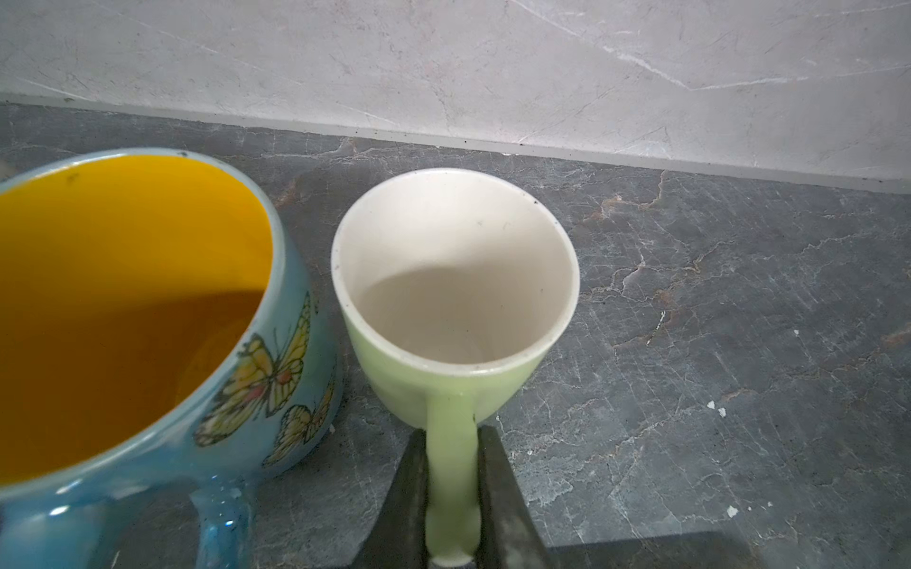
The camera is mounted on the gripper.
move needed by the fingertips to reach the blue butterfly mug located at (147, 316), gripper frame
Give it in cm. Roughly is fine.

left by 13 centimeters, up by 1 centimeter, forward by 5 centimeters

